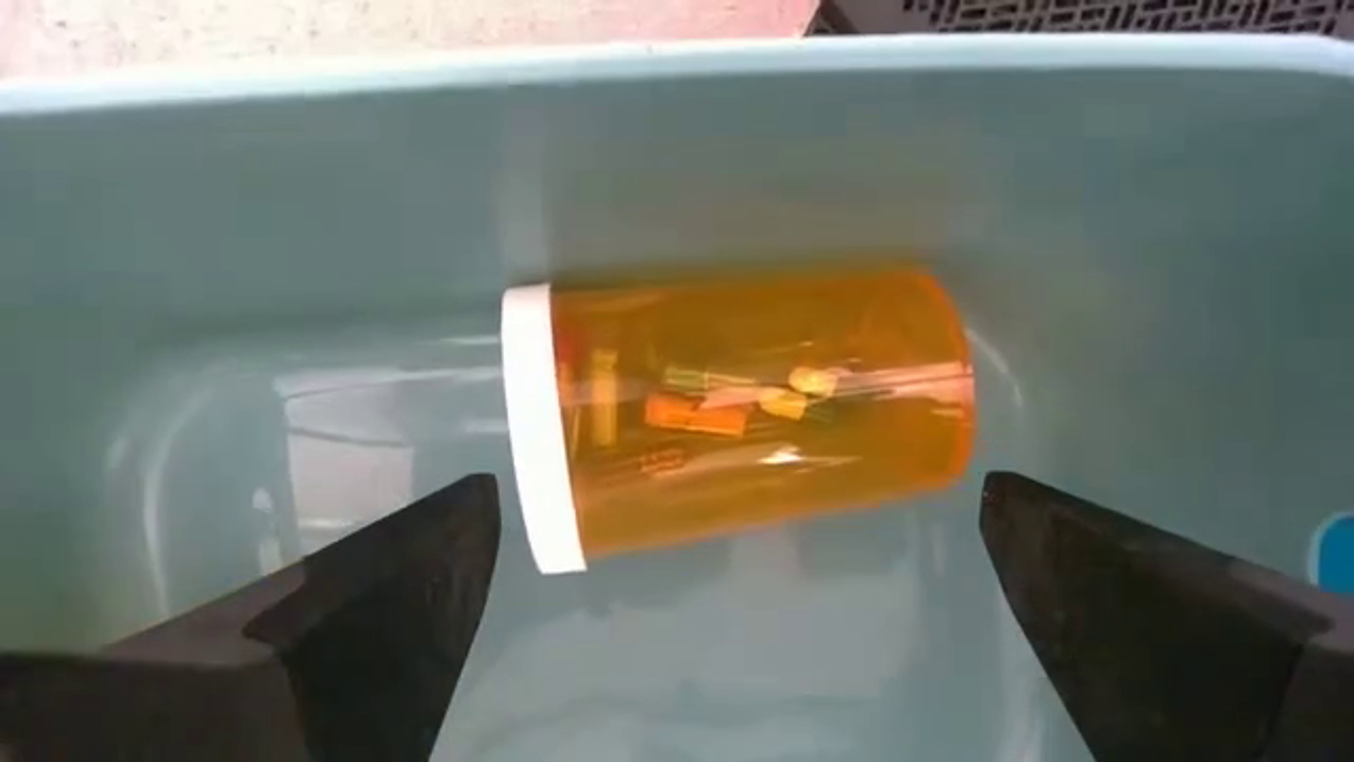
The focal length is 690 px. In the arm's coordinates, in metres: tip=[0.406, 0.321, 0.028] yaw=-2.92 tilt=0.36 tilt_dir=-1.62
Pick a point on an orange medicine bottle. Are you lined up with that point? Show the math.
Orange medicine bottle: at (739, 413)
Going straight down, the gripper lands at: (745, 506)
Gap right in the image ≈ -0.003 m
Gap up in the image ≈ 0.015 m
Image right, in the arm's axes = (cos(yaw), sin(yaw)) = (cos(-2.92), sin(-2.92)) = (-0.976, -0.220)
Image up, in the arm's axes = (-sin(yaw), cos(yaw)) = (0.220, -0.976)
Move = gap right × image right + gap up × image up = -0.003 × (-0.976, -0.220) + 0.015 × (0.220, -0.976) = (0.006, -0.014) m
Target = tip + move = (0.406, 0.321) + (0.006, -0.014) = (0.412, 0.307) m
Distance to move = √(0.006² + (-0.014)²) = 0.015 m
Lined up (within 0.02 m)? 0.015 < 0.02, so yes
